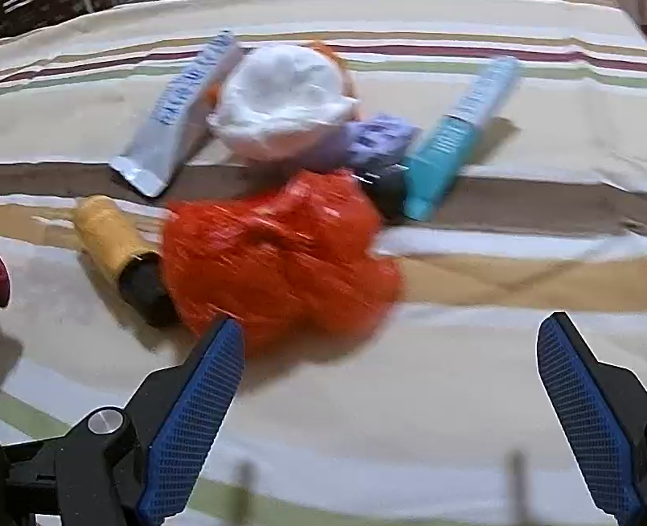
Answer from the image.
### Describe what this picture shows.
A gripper with blue ridged pads is open in front of a cluster of items on a striped cloth, including a crumpled red-orange plastic bundle, a silver tube, a teal tube, a white crumpled item and a tan and black cylinder.

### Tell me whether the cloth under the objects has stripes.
Yes, the cloth is striped.

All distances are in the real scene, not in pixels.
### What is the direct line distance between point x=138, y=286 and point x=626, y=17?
0.368 metres

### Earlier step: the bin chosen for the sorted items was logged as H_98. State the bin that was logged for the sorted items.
The logged bin was H_98.

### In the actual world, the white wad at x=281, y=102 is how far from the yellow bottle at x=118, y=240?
0.084 metres

